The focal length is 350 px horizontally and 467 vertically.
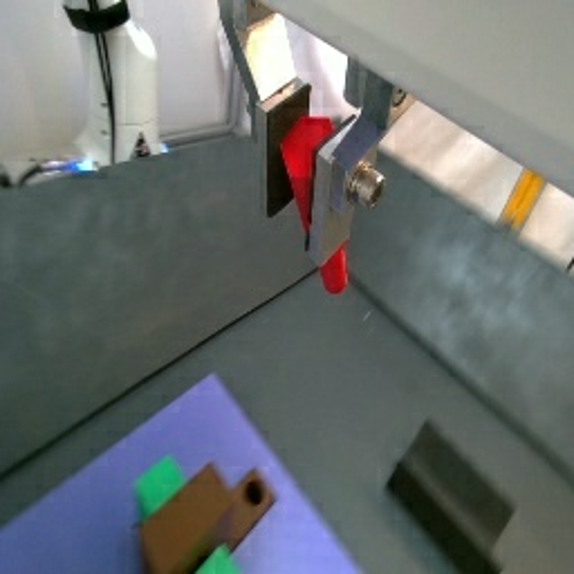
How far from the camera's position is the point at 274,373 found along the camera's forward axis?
504 millimetres

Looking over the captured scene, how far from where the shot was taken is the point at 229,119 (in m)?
1.10

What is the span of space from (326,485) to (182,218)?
0.32 metres

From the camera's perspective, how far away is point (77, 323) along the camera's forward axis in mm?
399

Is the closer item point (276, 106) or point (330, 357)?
point (276, 106)

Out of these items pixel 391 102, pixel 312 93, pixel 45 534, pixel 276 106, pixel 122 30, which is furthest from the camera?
pixel 312 93

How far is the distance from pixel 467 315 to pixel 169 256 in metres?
0.48

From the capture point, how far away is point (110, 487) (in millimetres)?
313

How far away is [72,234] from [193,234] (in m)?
0.15

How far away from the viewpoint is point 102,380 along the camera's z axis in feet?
1.36

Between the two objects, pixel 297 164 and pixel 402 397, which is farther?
pixel 402 397

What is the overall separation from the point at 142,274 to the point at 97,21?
26.2 centimetres

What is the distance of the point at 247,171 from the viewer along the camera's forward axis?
57.3cm

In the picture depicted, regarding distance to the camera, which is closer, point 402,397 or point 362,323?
point 402,397

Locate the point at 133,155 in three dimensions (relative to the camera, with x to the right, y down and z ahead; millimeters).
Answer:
(-243, -166, 578)

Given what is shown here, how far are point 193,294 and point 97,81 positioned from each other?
277 millimetres

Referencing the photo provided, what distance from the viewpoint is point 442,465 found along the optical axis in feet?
1.45

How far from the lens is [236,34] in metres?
0.11

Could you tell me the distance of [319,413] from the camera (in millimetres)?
477

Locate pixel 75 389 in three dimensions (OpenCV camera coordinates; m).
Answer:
(-0.232, 0.084, 0.393)

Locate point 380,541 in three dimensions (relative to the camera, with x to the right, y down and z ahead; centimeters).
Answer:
(11.1, 21.1, 38.9)

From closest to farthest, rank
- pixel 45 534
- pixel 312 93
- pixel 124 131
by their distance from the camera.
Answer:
pixel 45 534 < pixel 124 131 < pixel 312 93

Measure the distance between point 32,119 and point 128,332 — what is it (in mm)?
581
